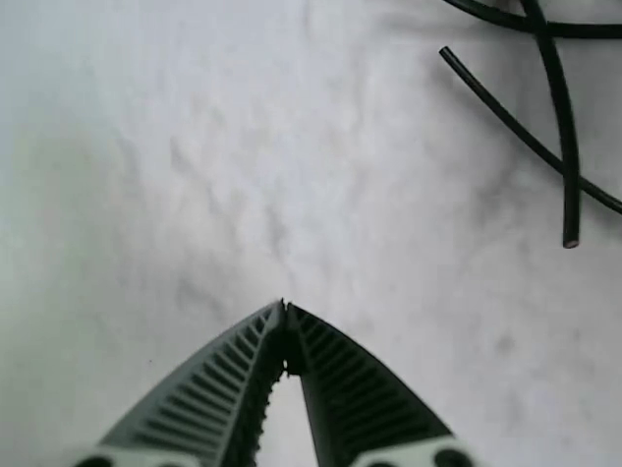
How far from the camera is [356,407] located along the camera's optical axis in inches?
3.53

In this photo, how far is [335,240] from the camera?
6.82 inches

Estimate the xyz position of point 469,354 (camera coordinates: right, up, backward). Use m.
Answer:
(0.057, -0.044, -0.162)

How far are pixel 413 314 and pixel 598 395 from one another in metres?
0.068

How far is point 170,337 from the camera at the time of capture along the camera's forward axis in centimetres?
17.9

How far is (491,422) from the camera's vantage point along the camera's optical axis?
15.8cm

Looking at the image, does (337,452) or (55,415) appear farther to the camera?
(55,415)

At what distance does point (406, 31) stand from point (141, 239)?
137mm

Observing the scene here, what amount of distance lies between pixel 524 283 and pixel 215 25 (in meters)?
0.162

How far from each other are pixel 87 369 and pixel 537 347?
175 millimetres

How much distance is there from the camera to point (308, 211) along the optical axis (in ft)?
0.577

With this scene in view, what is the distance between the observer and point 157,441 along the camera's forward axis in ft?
0.260

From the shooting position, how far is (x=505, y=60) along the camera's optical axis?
0.170m

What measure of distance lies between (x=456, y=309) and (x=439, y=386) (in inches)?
1.13

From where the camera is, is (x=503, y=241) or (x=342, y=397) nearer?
(x=342, y=397)

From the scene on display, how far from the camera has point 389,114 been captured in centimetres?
17.5

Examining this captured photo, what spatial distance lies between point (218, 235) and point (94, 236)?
0.179 ft

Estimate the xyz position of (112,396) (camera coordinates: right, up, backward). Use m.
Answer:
(-0.080, -0.066, -0.181)

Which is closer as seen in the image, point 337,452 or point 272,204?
point 337,452

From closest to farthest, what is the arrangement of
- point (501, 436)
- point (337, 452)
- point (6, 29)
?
point (337, 452)
point (501, 436)
point (6, 29)

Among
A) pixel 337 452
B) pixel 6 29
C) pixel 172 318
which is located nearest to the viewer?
pixel 337 452

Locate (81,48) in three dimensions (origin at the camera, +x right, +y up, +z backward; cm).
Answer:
(-10.3, 8.2, -19.9)

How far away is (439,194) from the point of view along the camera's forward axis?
0.169 m
